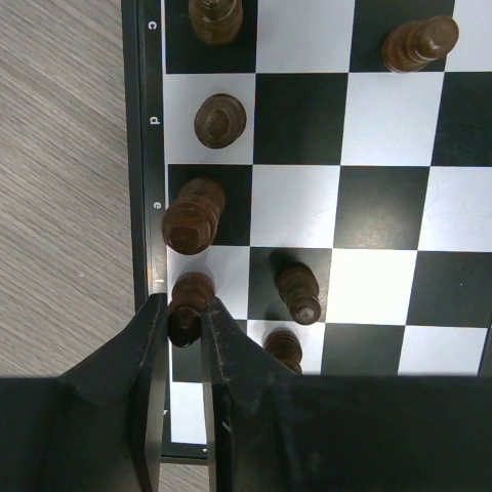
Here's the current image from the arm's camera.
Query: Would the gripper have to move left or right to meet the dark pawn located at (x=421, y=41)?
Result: right
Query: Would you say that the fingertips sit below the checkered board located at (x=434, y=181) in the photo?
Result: yes
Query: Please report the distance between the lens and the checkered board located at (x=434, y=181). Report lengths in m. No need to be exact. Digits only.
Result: 0.16
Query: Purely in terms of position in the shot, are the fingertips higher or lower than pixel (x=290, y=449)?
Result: higher
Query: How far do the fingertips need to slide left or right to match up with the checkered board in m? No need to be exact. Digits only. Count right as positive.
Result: +0.09
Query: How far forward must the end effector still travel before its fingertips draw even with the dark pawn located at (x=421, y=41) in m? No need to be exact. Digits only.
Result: 0.05
